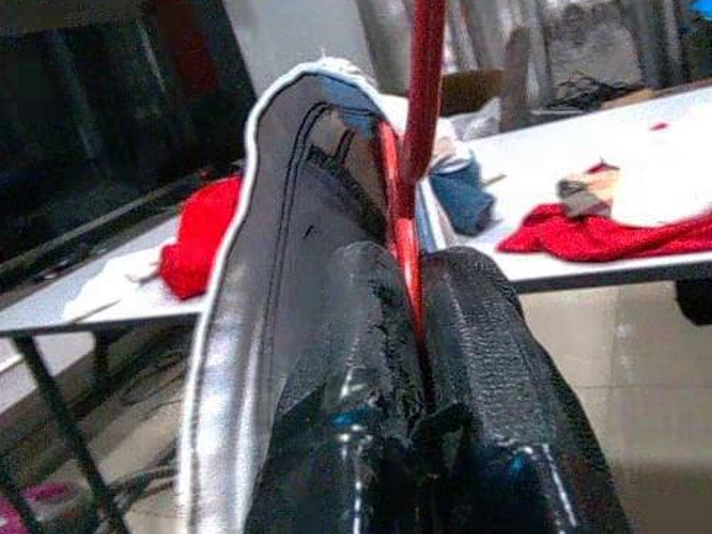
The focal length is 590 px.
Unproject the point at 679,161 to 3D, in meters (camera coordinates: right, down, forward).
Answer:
(0.355, -0.116, 0.631)

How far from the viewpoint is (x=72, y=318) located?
96.2 centimetres

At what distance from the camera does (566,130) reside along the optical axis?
3.464 feet

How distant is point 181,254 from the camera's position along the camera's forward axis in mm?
877

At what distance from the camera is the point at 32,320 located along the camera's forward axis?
1048mm

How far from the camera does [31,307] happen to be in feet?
3.802

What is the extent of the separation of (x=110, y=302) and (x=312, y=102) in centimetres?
95.6

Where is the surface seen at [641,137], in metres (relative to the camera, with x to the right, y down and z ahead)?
(0.364, -0.165, 0.732)

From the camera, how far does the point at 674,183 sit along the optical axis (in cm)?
58.1

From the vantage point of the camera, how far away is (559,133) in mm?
1048

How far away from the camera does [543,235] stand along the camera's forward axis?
60.8 centimetres

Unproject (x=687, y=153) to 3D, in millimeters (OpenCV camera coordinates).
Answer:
(372, -127, 642)

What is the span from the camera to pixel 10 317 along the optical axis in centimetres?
111.5
